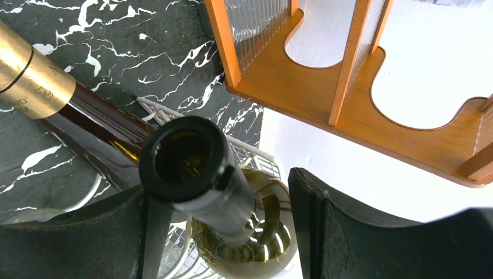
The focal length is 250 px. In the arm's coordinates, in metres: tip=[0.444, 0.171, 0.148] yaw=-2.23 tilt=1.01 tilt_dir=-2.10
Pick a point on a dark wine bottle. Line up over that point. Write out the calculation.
Dark wine bottle: pixel (103, 133)
Spot straight below the gripper: (136, 124)
Offset right in the image: about -0.024 m
Offset up in the image: about 0.011 m, after correcting for the viewing angle (in raw pixels, the point is below the landing spot)
Image right, in the arm's axes = (cos(yaw), sin(yaw)) = (cos(-2.23), sin(-2.23)) = (-0.612, -0.790)
Image up, in the arm's axes = (-sin(yaw), cos(yaw)) = (0.790, -0.612)
Move = offset right * image right + offset up * image up = -0.024 * (-0.612, -0.790) + 0.011 * (0.790, -0.612) = (0.023, 0.012) m
New position = tip + move = (0.444, 0.171) + (0.023, 0.012) = (0.467, 0.183) m
Length of the move = sqrt(0.023^2 + 0.012^2) = 0.026 m
Lined up already (within 0.02 m)? 0.026 >= 0.02, so no
